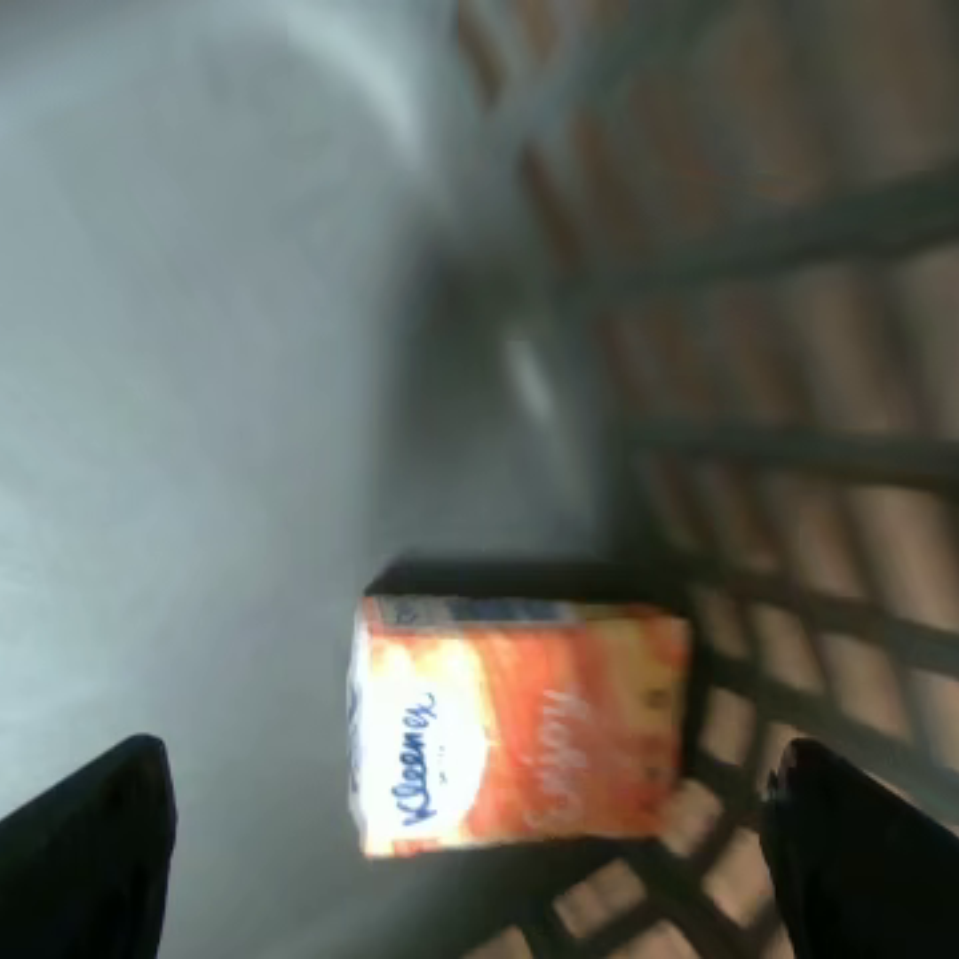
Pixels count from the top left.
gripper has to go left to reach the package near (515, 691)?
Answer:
No
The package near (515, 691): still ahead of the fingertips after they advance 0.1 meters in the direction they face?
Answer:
No
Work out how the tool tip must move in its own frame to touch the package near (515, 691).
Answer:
0.012 meters right, 0.055 meters down, 0.082 meters forward
